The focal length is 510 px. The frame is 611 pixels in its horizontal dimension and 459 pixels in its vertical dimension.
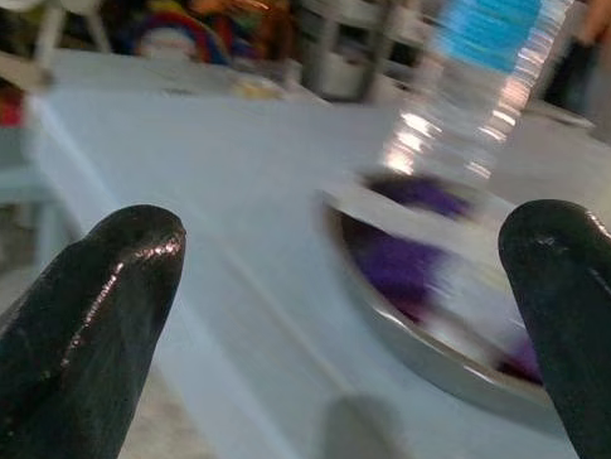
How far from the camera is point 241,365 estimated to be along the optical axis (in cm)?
17.9

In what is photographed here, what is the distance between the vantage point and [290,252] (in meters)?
0.245

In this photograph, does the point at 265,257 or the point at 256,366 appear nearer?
the point at 256,366

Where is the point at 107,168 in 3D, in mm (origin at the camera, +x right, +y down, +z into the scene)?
(-105, -33, 269)

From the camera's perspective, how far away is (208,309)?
19.7 centimetres

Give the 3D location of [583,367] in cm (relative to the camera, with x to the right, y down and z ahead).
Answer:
(4.2, 2.1, 7.8)

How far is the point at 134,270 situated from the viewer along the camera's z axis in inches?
3.08

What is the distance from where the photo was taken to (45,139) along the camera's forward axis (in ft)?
1.014

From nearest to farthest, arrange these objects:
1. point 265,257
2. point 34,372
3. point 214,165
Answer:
point 34,372, point 265,257, point 214,165

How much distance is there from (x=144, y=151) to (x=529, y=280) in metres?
0.249

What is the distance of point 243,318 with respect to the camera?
0.199 metres

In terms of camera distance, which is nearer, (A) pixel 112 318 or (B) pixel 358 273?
(A) pixel 112 318

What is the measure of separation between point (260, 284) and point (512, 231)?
138mm

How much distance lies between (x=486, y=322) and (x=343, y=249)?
64 mm

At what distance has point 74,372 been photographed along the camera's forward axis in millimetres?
61

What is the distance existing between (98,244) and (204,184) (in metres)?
0.207

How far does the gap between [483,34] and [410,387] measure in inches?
8.04

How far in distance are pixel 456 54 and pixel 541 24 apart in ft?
0.157

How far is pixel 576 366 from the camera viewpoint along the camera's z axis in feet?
0.261

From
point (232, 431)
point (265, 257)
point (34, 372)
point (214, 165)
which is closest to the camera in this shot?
point (34, 372)

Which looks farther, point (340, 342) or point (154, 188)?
point (154, 188)

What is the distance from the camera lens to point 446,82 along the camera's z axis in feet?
1.024

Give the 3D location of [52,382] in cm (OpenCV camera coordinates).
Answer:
(-2.9, 1.7, 5.9)
